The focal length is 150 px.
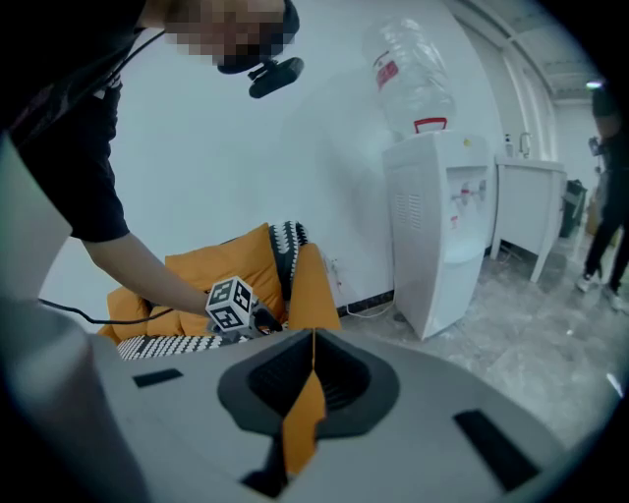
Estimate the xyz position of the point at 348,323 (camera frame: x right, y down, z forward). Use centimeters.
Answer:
(19.1, 42.1, 80.2)

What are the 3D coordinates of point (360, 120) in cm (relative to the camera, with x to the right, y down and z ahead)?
(18.0, -53.2, 46.4)

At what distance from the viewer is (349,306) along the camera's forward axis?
81.9 centimetres

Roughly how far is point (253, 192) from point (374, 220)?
1.771 ft

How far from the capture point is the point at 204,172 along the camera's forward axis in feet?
1.607

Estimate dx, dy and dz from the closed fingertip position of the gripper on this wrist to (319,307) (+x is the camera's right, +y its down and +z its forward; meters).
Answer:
(0.016, 0.061, 0.180)

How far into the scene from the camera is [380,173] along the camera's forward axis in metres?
0.555

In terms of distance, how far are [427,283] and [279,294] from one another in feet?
1.803

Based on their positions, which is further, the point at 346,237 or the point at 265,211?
the point at 346,237

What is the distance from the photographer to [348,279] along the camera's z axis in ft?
2.445

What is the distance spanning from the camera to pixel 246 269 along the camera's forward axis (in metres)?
0.452

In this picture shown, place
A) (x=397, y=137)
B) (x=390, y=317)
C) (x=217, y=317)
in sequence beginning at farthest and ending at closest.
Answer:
(x=390, y=317)
(x=397, y=137)
(x=217, y=317)

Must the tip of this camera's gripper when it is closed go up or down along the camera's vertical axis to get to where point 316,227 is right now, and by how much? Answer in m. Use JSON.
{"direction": "up", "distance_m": 0.159}

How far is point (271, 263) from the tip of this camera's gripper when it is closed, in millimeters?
420

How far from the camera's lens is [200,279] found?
1.464ft

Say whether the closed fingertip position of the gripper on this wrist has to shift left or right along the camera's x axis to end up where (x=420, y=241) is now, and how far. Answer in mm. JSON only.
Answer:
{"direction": "right", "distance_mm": 379}

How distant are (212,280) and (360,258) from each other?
632 millimetres

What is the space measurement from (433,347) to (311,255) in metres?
0.702

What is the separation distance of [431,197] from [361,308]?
70.4cm

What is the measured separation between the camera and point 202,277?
44.8 cm

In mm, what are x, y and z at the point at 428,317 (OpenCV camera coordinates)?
(470, 274, 493)

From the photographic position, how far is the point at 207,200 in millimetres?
538

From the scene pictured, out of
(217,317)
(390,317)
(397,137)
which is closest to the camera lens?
(217,317)

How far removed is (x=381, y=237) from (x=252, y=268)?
57.6cm

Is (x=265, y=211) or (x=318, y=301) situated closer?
(x=318, y=301)

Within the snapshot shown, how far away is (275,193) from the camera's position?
22.11 inches
